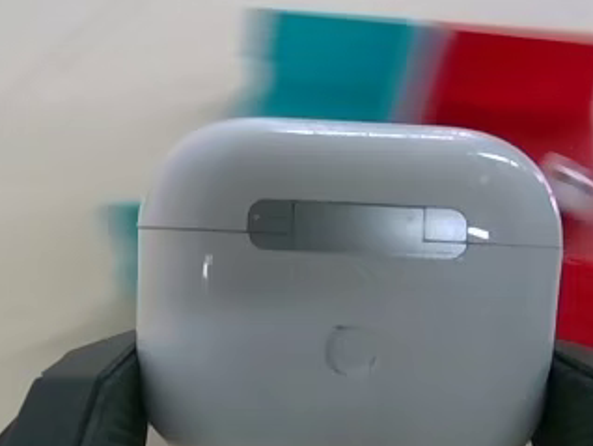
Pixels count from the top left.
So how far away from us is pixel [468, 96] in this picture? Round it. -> 31cm
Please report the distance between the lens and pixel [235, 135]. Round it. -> 9cm
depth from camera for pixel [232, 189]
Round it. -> 9cm
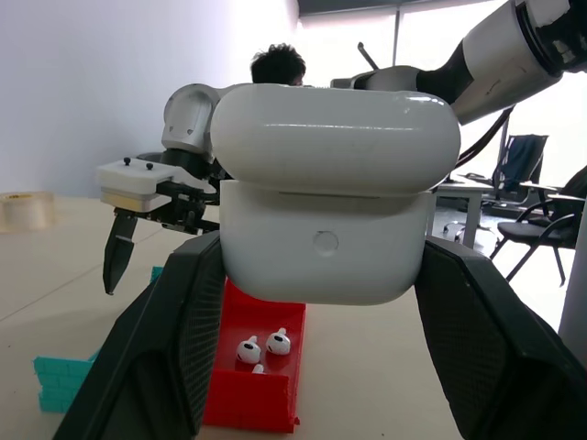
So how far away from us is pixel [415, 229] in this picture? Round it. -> 8cm
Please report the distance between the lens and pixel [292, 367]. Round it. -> 25cm
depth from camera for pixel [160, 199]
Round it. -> 27cm
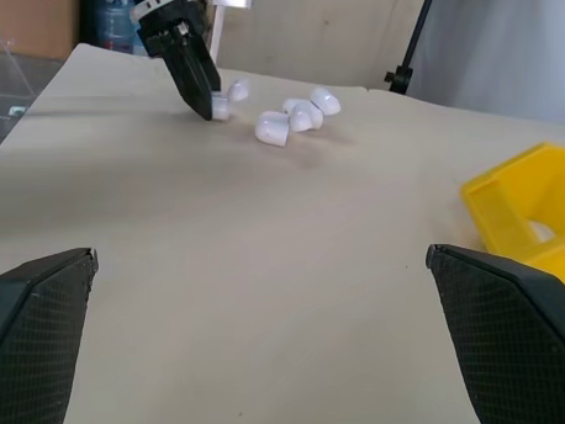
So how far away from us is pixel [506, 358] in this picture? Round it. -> 8cm
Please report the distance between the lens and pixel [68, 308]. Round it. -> 8cm
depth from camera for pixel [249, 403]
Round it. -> 21cm
